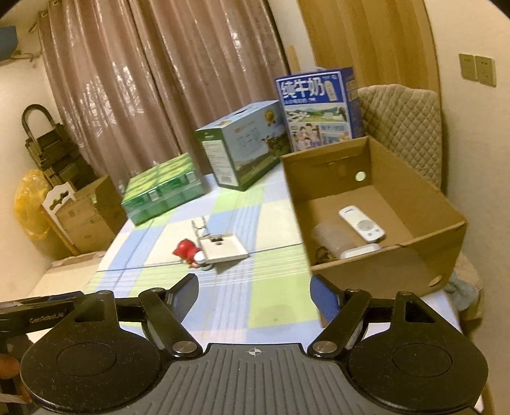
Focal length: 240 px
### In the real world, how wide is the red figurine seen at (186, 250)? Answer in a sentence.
The span of the red figurine seen at (186, 250) from edge to edge is 4.2 centimetres.

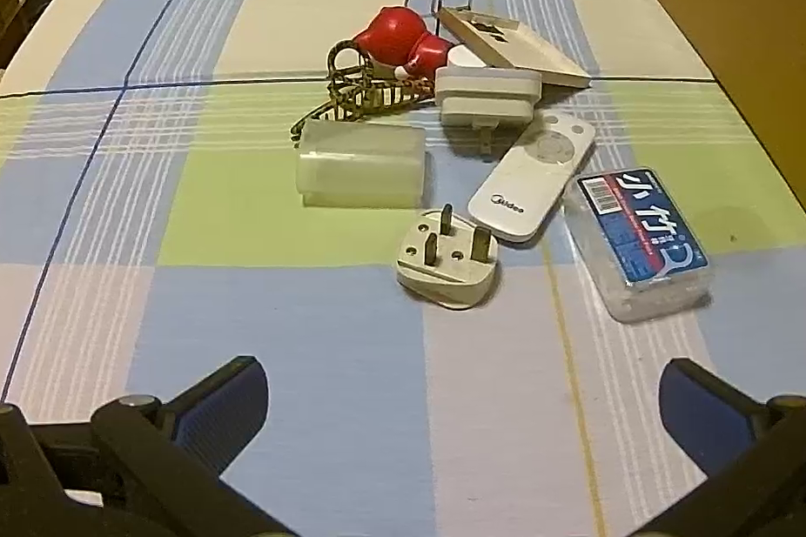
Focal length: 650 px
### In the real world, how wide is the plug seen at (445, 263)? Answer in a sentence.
The span of the plug seen at (445, 263) from edge to edge is 5.1 centimetres.

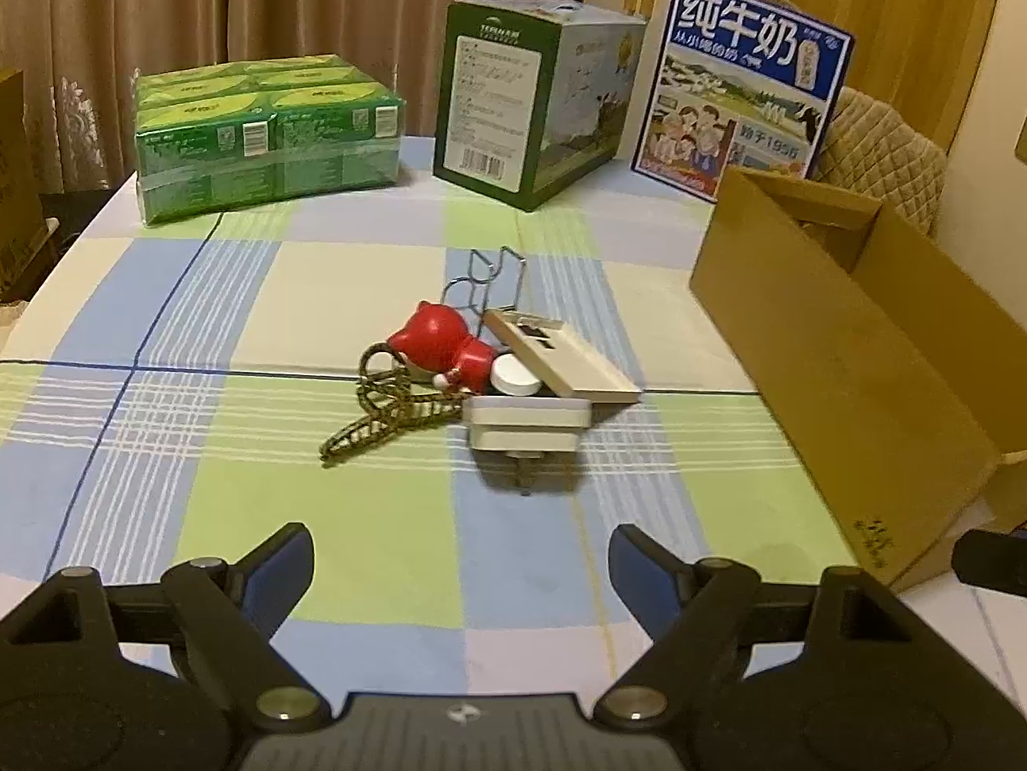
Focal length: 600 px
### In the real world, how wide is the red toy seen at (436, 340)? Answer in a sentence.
The span of the red toy seen at (436, 340) from edge to edge is 3.6 centimetres.

